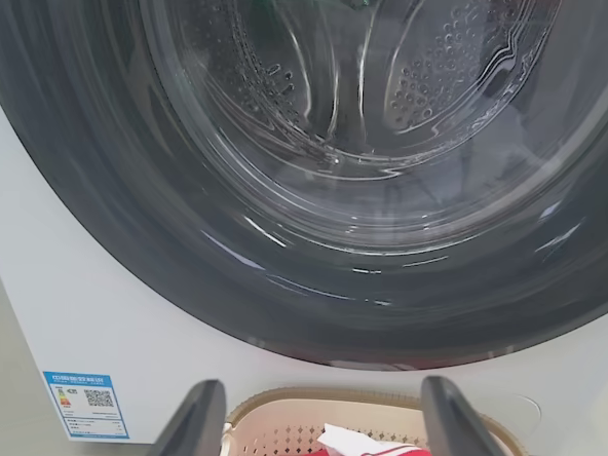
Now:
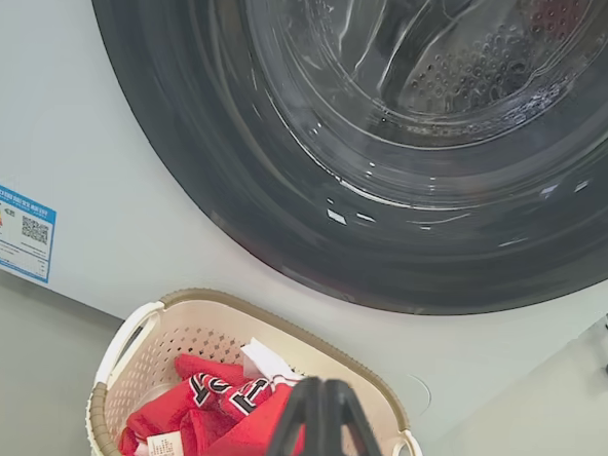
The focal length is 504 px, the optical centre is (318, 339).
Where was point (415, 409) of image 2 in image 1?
[527, 428]
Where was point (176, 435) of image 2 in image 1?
out of view
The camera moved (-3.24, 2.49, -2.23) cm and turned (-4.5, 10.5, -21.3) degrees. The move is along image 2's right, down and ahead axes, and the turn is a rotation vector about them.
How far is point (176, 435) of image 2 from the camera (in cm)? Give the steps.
Same point in image 1: out of view, so can't triangulate
Depth ≈ 44.2 cm
